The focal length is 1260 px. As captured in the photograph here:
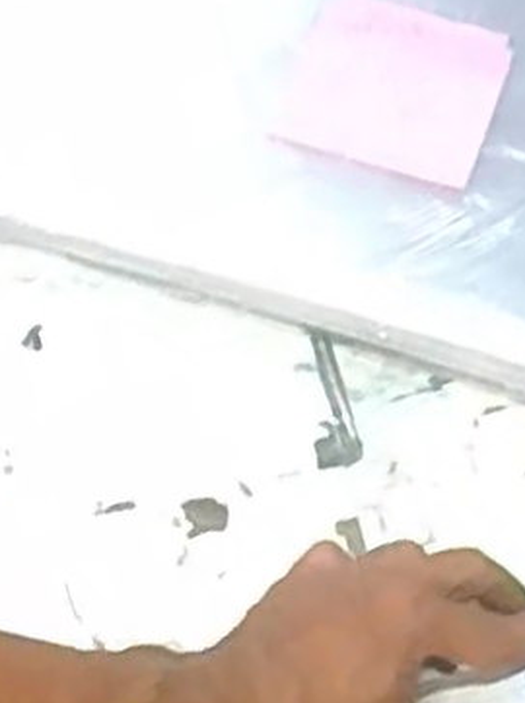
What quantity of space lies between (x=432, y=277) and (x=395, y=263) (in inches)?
0.73

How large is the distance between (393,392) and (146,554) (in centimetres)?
13.4

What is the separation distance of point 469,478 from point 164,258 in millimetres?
177

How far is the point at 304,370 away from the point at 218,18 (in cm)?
19.2

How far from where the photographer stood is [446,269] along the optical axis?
1.969 ft

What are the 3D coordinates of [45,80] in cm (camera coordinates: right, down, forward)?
(-11.1, -13.8, 63.2)

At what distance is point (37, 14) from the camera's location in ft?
2.115

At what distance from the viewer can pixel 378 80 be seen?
24.90 inches

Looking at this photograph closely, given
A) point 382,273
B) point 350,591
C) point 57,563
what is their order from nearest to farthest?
point 350,591
point 57,563
point 382,273

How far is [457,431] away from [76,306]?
18.8 cm

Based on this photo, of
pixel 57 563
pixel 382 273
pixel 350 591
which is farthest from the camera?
pixel 382 273

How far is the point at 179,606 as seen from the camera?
53.1 centimetres

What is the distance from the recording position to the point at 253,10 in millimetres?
640

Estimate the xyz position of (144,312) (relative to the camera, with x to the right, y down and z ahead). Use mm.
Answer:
(-56, -19, 600)

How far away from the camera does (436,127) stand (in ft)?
2.041

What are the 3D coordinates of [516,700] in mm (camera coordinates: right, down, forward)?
(93, 127, 480)

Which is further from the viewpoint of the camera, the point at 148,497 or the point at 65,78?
the point at 65,78

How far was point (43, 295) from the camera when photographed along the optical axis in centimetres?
60.3

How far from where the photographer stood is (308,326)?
23.49 inches

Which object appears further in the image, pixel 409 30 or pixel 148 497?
pixel 409 30

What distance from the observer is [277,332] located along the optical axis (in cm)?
59.7

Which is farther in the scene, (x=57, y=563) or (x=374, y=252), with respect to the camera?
(x=374, y=252)
